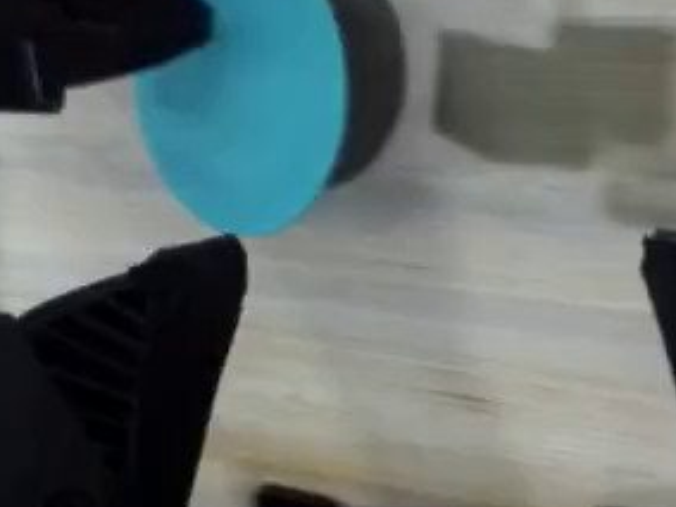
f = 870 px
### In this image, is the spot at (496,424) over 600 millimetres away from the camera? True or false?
false

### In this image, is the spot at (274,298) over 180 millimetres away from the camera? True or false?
true

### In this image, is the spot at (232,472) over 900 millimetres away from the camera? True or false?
false

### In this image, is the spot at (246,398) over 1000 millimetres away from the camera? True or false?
false

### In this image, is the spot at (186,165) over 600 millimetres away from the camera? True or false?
false

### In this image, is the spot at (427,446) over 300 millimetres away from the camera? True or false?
true

